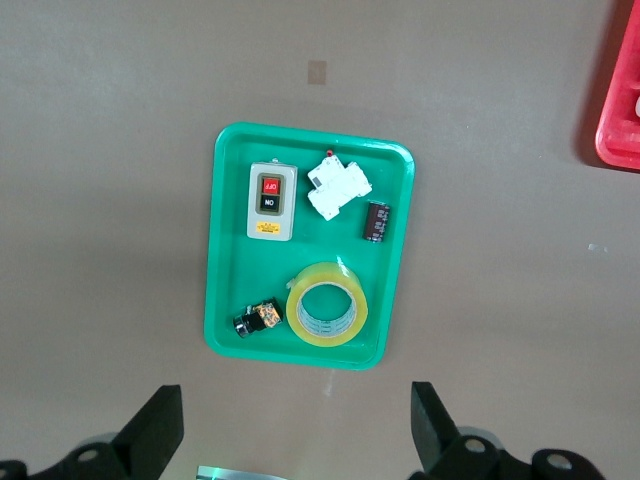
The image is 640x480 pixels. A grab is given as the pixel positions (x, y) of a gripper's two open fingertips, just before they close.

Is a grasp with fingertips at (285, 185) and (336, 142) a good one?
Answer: No

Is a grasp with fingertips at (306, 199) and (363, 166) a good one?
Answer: Yes

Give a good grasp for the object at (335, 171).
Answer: [[310, 205], [362, 165]]

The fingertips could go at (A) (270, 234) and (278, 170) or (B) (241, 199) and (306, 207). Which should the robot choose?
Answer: B

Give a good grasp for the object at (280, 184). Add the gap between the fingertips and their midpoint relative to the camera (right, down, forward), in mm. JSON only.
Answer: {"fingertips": [[245, 197], [303, 202]], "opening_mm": 79, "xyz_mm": [-66, -60, 524]}

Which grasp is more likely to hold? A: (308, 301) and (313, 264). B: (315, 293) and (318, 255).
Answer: B

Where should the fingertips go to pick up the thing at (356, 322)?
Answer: [[280, 303], [308, 302]]

